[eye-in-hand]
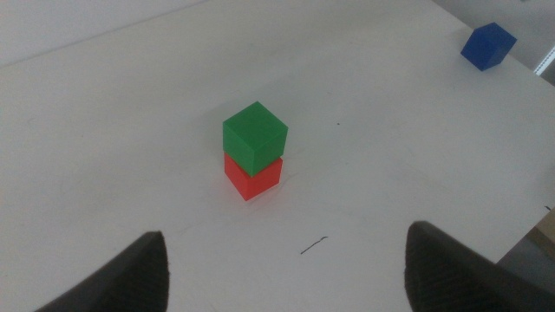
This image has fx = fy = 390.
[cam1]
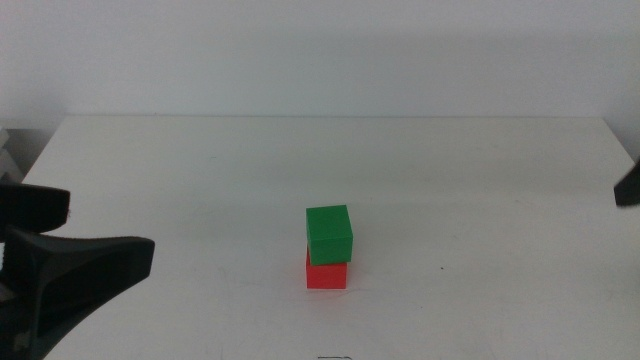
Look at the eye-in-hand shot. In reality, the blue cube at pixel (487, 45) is 6.7cm wide.
